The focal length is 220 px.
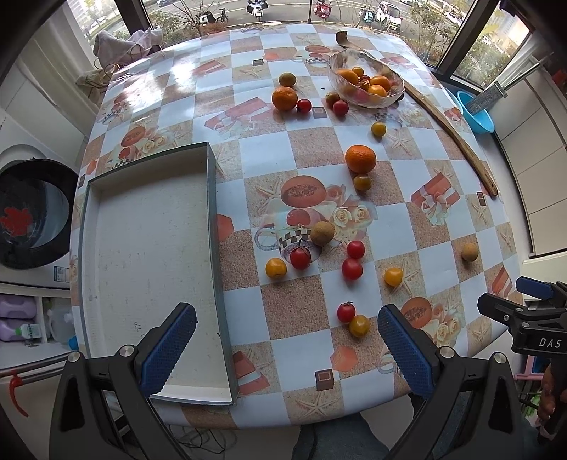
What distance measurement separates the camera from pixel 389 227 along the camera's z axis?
0.245m

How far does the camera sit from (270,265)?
0.219m

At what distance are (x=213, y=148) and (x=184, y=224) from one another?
0.109 metres

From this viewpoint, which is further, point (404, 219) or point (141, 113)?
point (141, 113)

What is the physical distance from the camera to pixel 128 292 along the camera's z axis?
21.8 centimetres

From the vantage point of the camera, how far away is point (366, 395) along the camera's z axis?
19.8 centimetres

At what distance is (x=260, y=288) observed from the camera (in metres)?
0.230

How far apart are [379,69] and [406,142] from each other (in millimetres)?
153

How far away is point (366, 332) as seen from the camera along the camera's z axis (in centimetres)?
20.6

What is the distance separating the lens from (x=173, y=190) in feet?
0.810

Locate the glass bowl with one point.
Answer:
(365, 82)

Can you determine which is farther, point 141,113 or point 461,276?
point 141,113

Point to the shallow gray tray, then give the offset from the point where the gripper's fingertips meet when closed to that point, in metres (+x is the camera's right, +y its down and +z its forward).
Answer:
(149, 255), offset (-0.166, -0.018, 0.098)

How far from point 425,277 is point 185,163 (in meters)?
0.342

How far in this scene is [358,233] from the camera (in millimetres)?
243

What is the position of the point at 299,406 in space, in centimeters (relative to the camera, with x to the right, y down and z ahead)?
(1.5, 18.7, 19.7)

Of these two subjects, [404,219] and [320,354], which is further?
[404,219]

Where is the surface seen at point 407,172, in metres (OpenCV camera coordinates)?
(0.170, -0.097, 0.261)

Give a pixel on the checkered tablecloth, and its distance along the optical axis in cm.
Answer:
[308, 149], 26.3 cm

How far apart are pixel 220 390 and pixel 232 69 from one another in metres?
0.491
